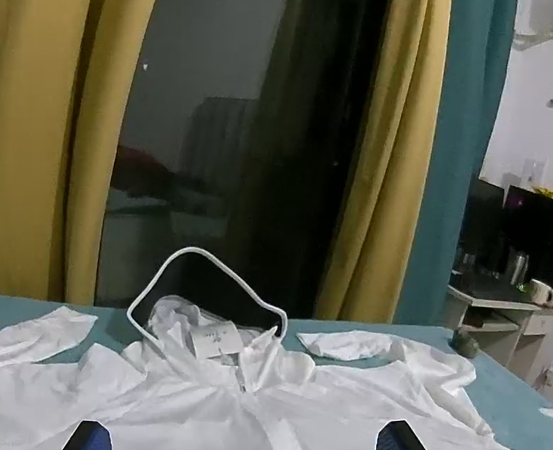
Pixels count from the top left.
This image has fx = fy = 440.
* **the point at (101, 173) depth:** 24.3 inches.
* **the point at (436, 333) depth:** 30.8 inches.
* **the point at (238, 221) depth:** 50.1 inches.
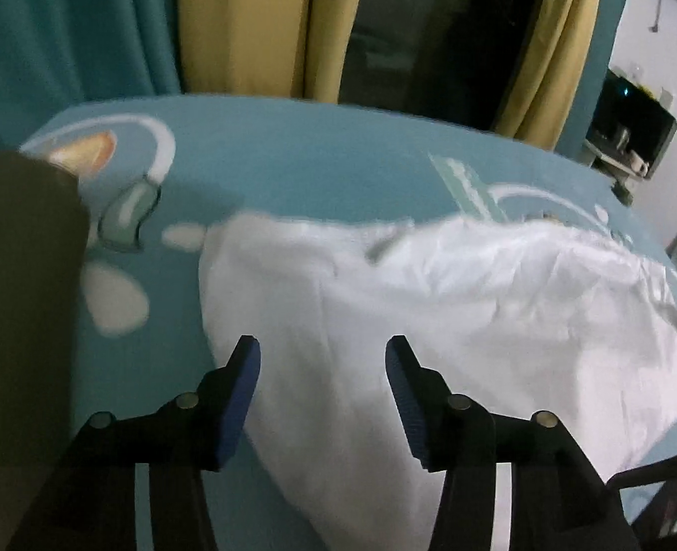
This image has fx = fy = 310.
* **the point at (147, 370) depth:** 5.3 inches.
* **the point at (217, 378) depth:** 3.3 inches.
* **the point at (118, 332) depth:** 5.6 inches.
